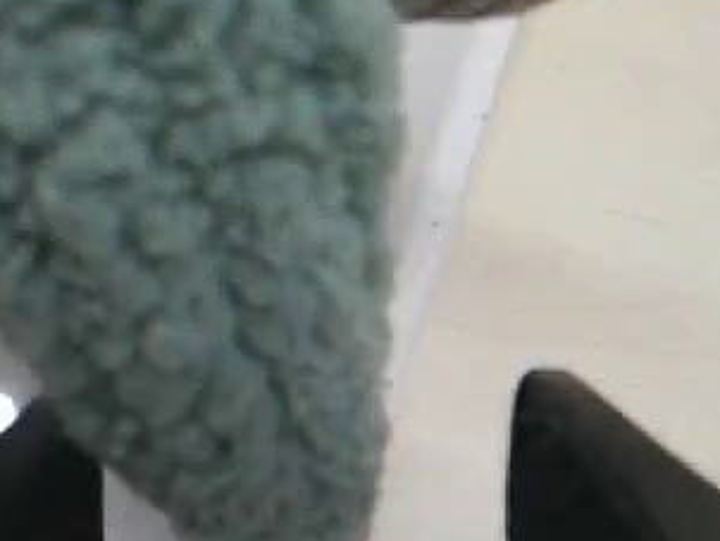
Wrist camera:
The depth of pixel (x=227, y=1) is 70 millimeters.
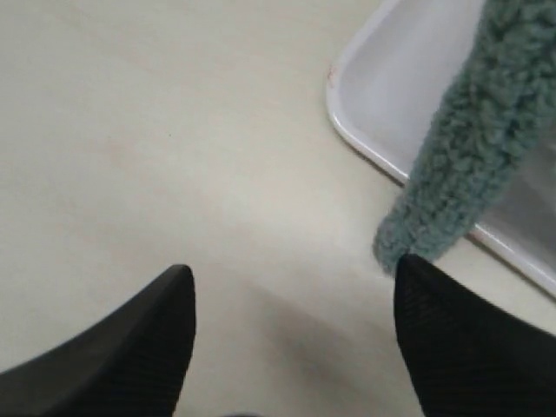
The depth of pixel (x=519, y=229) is 182 millimeters.
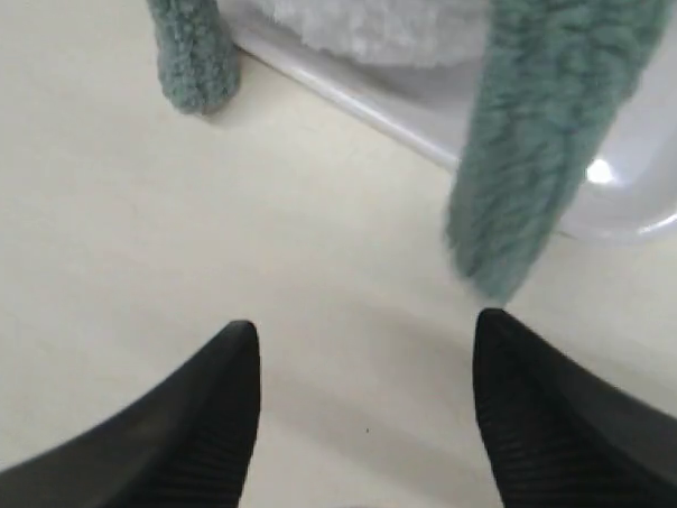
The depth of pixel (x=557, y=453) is 77 millimeters.
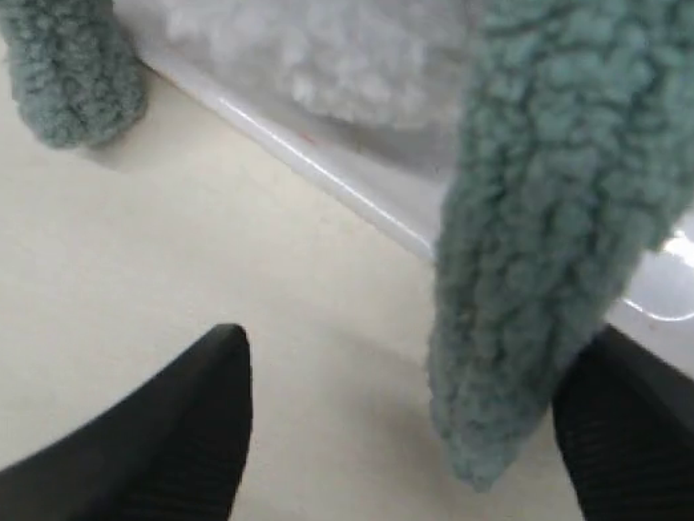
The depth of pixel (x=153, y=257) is 194 millimeters.
